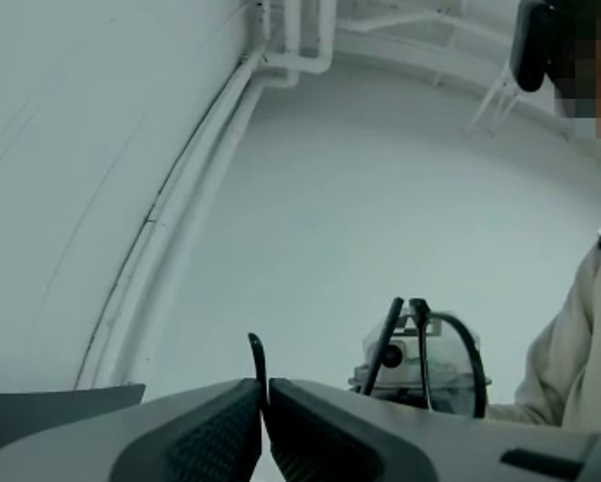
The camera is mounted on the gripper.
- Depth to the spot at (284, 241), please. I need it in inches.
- 44.6 in.
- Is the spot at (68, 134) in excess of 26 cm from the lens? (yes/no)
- Yes.
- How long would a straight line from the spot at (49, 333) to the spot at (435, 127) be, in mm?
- 2149 mm.
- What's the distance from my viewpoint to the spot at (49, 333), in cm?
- 46.2 cm.
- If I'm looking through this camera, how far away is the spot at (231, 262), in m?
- 1.066 m.
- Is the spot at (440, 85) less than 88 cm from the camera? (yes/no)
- No.
